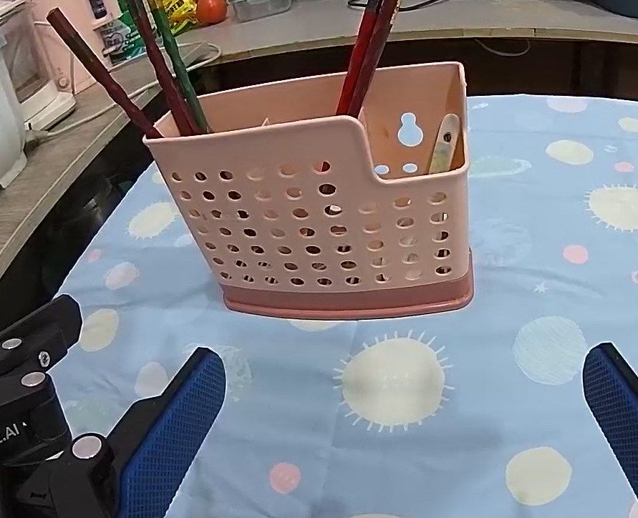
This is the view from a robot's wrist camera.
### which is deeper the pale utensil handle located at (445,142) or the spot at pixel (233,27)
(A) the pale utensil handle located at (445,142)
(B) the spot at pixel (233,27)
(B) the spot at pixel (233,27)

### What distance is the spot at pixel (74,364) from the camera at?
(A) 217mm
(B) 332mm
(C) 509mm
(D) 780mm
(B) 332mm

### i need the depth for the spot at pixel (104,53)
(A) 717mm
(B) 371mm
(A) 717mm

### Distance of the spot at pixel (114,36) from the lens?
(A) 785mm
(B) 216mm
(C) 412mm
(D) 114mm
(A) 785mm

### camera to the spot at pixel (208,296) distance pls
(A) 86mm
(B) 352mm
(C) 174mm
(B) 352mm

